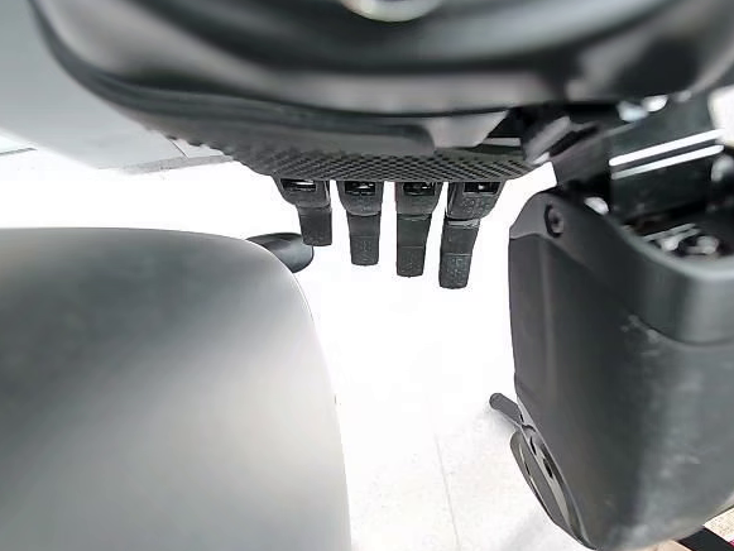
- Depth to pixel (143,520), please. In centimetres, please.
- 9.0 centimetres
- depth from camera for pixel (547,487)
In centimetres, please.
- 10.3 centimetres
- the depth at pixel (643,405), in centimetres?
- 6.6 centimetres
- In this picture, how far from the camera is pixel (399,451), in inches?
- 25.5 inches
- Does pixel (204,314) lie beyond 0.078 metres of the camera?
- yes
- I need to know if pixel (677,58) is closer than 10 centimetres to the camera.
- yes
